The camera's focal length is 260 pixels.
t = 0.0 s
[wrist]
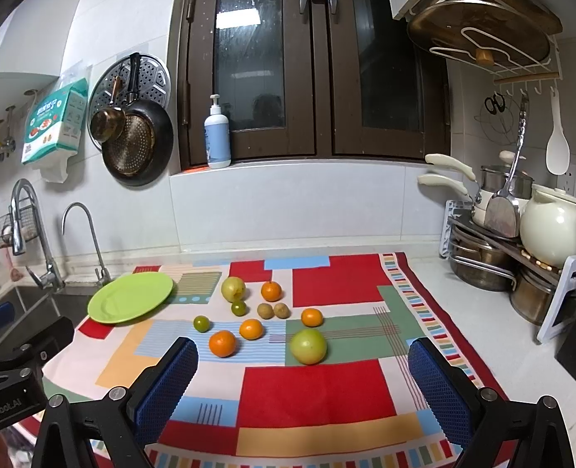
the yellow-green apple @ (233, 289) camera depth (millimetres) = 471
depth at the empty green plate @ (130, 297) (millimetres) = 499
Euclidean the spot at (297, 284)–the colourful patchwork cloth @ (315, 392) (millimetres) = 283
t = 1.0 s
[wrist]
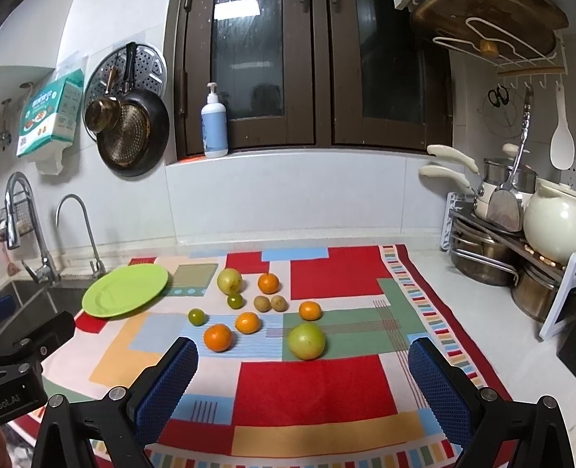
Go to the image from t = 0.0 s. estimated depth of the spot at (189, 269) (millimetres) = 632
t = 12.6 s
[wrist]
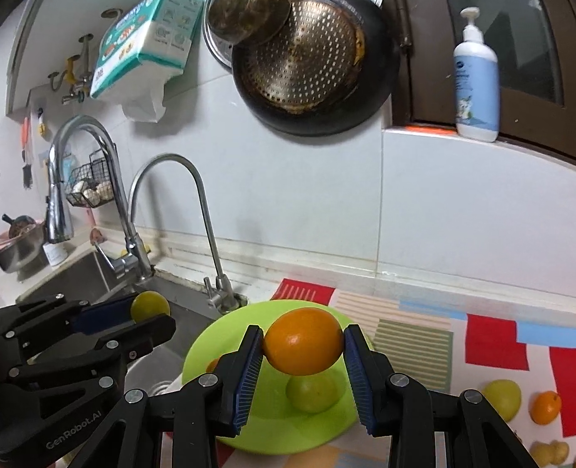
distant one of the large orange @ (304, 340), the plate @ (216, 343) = plate
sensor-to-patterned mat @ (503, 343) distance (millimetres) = 229
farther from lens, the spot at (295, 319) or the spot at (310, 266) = spot at (310, 266)
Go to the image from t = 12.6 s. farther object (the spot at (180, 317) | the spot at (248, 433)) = spot at (180, 317)
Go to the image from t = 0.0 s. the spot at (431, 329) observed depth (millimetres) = 362
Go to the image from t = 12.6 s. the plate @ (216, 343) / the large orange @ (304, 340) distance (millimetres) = 236
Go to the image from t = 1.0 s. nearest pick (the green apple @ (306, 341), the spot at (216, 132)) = green apple @ (306, 341)
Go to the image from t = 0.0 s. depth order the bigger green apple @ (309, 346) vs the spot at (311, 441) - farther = bigger green apple @ (309, 346)
